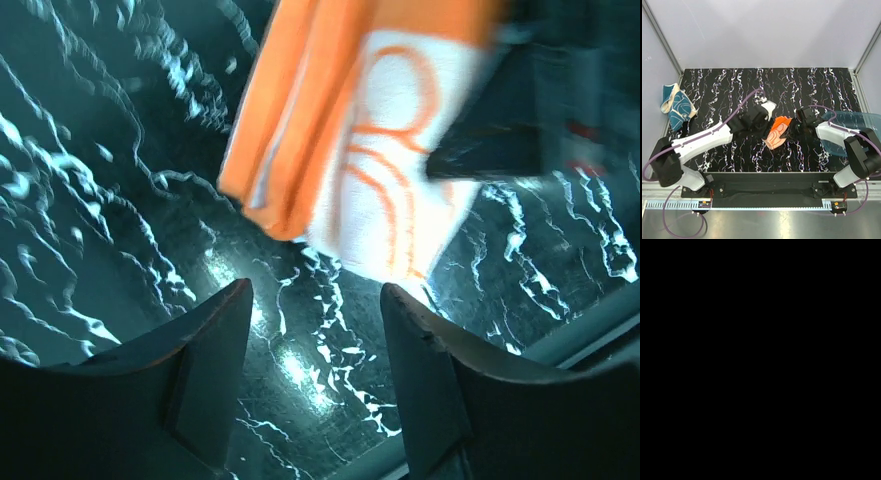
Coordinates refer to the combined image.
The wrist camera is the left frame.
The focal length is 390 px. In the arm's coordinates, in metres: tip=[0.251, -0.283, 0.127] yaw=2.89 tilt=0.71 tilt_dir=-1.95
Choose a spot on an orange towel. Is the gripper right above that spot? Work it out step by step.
Orange towel: at (350, 140)
Where the gripper would land: (298, 241)
Offset right in the picture ≈ 0.027 m
Offset up in the picture ≈ 0.065 m
Picture right, in the arm's axes = (cos(yaw), sin(yaw)) = (cos(2.89), sin(2.89)) = (-0.969, 0.249)
Picture up, in the arm's axes = (-sin(yaw), cos(yaw)) = (-0.249, -0.969)
Move = offset right * picture right + offset up * picture up = 0.027 * (-0.969, 0.249) + 0.065 * (-0.249, -0.969) = (-0.042, -0.056) m
Goal = tip + move = (0.251, -0.283) + (-0.042, -0.056) = (0.209, -0.339) m
Length of the move = sqrt((-0.042)^2 + (-0.056)^2) = 0.070 m
Lined up (within 0.02 m)? 0.070 >= 0.02, so no
